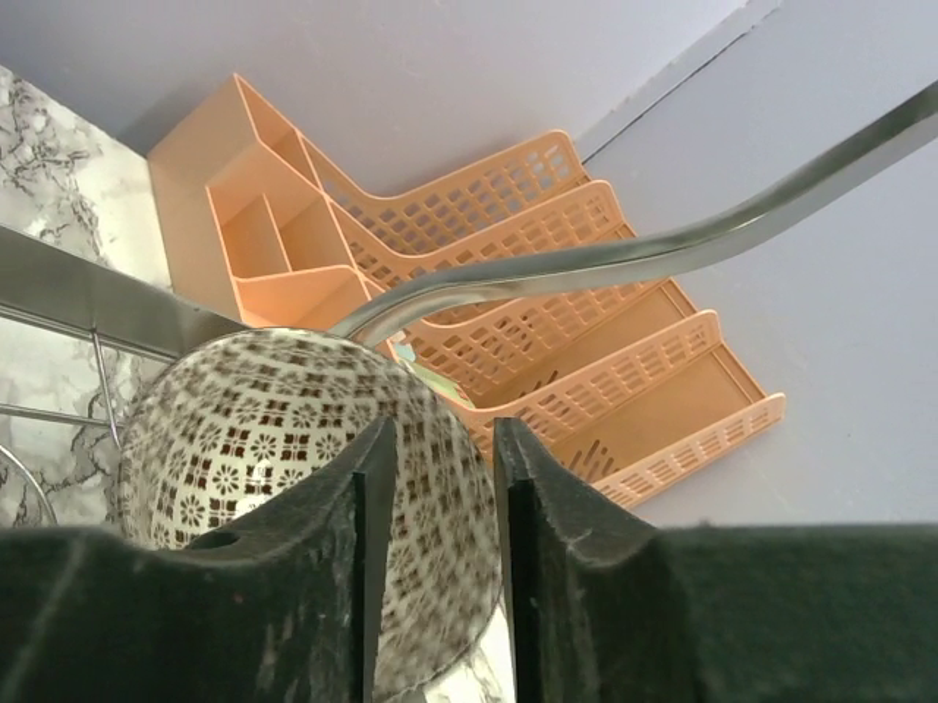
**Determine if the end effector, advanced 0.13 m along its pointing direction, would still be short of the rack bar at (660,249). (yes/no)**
No

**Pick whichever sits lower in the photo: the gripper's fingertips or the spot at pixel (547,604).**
The spot at pixel (547,604)

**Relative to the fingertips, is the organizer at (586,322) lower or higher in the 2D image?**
Higher

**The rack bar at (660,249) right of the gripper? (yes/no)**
Yes

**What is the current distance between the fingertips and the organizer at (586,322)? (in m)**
0.417

